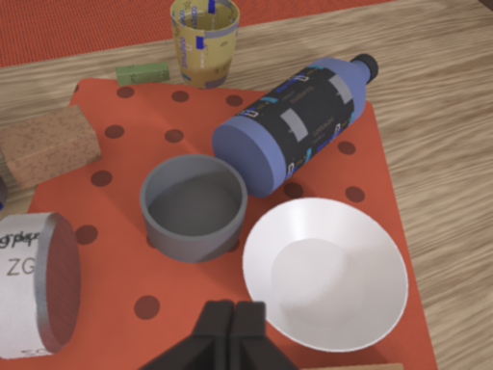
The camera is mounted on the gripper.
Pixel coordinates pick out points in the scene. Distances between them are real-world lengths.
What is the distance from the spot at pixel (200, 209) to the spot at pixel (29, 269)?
around 14.9 cm
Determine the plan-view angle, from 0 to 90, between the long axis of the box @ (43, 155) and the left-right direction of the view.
around 34 deg
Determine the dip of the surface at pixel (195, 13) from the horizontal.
around 86 deg
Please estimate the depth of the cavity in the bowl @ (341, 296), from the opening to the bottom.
around 2.4 cm
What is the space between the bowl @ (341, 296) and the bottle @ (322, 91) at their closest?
around 1.4 cm
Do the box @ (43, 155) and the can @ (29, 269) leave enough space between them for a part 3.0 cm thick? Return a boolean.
true
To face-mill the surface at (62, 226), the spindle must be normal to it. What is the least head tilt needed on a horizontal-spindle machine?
around 0 deg
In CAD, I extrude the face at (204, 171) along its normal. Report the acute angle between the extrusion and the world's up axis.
around 89 deg
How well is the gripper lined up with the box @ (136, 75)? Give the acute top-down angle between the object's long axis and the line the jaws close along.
around 18 deg
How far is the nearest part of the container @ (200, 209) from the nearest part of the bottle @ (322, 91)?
around 0.9 cm
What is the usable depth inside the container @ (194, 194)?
around 3.0 cm
